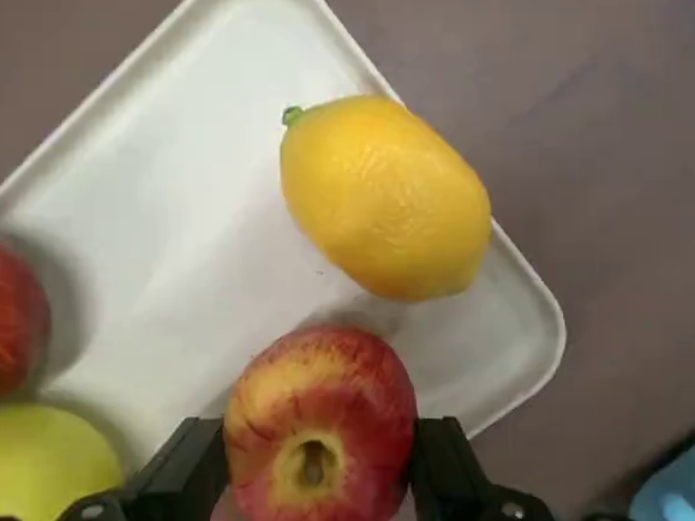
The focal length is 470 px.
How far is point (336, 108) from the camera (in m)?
0.155
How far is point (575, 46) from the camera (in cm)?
19.2
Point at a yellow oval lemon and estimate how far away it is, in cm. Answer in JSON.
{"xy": [387, 197], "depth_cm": 14.7}
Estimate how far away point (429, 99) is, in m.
0.198
